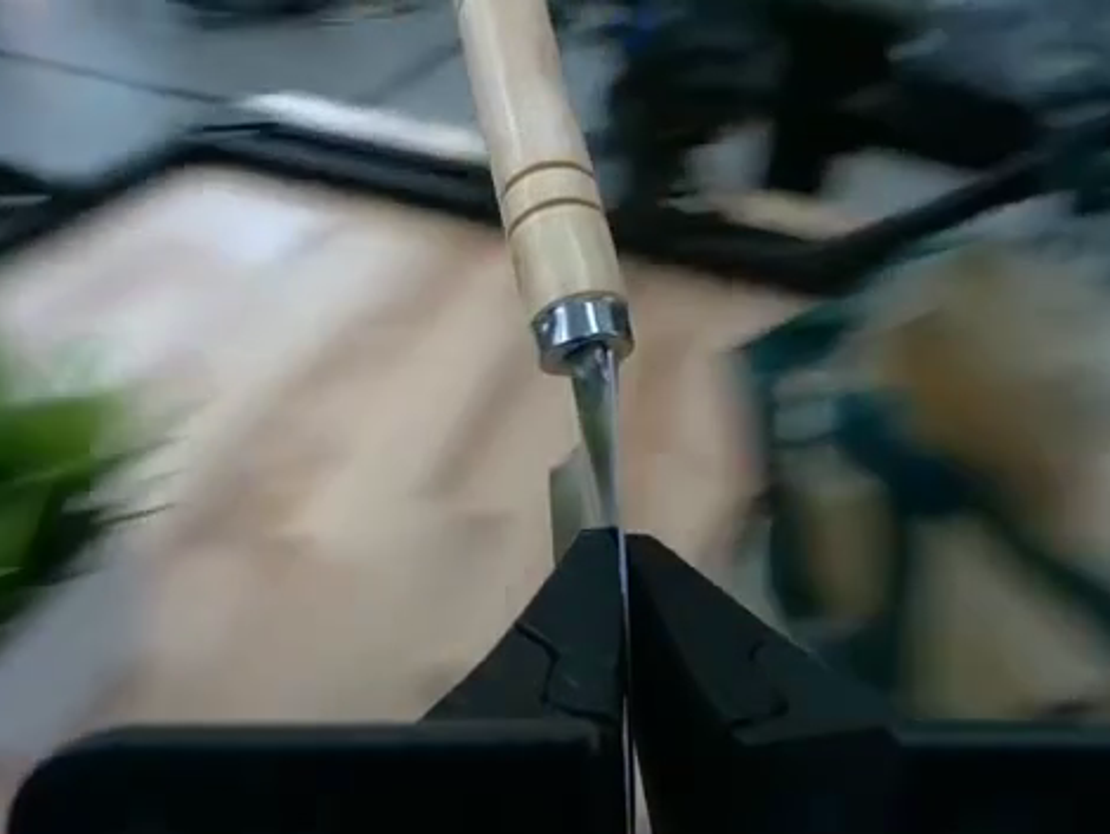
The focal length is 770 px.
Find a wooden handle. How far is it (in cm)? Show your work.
Position in the image: (534, 140)
Edges: (491, 160), (583, 138)
Span in pixels = sqrt((583 - 491)**2 + (160 - 138)**2) = 95 px
True span ~ 1.5 cm
Distance from the camera = focal length * true span / span in pixels = 770 * 1.5 / 95 = 12.2 cm
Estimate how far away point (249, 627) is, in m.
0.305
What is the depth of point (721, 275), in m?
0.608
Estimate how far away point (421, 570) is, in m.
0.344
